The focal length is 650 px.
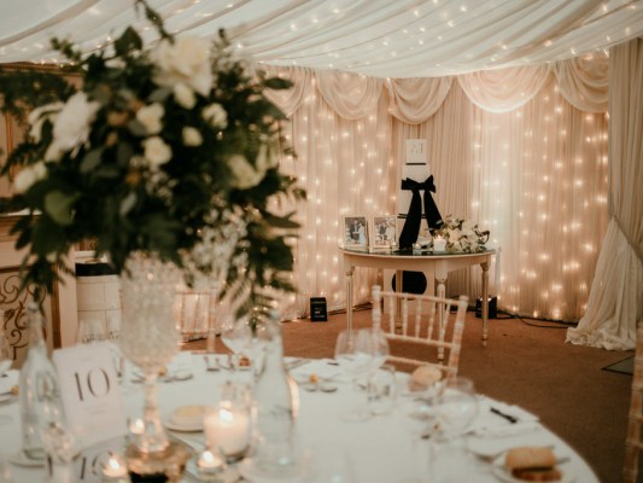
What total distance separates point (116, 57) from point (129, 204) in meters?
0.39

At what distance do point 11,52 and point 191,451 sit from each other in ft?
15.9

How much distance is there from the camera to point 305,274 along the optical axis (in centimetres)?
683

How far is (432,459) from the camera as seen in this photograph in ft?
4.37

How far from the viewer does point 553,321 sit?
6.43 metres

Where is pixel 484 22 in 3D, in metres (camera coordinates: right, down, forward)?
(1.17, -1.57, 4.71)

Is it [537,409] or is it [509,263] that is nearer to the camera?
[537,409]

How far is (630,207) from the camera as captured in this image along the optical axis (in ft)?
17.7

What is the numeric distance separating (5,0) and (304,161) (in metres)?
3.22

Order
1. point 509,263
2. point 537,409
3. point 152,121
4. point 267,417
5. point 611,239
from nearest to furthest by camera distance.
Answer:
point 152,121
point 267,417
point 537,409
point 611,239
point 509,263

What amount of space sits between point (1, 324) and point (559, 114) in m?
5.38

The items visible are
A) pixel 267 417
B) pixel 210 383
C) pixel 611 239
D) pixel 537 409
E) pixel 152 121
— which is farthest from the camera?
pixel 611 239

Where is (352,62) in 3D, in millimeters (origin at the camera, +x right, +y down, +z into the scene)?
(291, -1668, 6102)

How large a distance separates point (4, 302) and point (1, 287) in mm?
92

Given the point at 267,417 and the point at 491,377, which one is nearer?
the point at 267,417

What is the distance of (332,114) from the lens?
6928mm

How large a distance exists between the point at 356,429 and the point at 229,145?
33.6 inches

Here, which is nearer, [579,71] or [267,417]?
[267,417]

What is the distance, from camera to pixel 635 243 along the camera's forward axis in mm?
5375

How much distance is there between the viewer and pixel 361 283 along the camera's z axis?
7.33 metres

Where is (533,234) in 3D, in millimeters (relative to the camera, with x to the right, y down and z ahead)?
(2132, -67, 6604)

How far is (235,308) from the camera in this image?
1558 mm

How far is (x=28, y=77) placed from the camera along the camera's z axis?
1.42 meters
